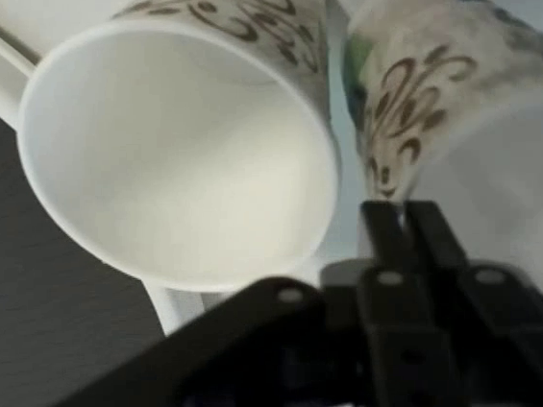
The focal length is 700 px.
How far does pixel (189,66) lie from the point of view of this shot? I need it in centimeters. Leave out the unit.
27.5
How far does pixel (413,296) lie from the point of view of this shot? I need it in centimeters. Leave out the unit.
12.2
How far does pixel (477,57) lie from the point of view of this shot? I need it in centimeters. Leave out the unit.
17.3
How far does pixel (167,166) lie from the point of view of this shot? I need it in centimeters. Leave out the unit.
24.0
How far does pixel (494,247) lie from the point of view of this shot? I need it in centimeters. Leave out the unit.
21.3
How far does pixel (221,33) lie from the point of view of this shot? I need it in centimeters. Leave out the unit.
17.0
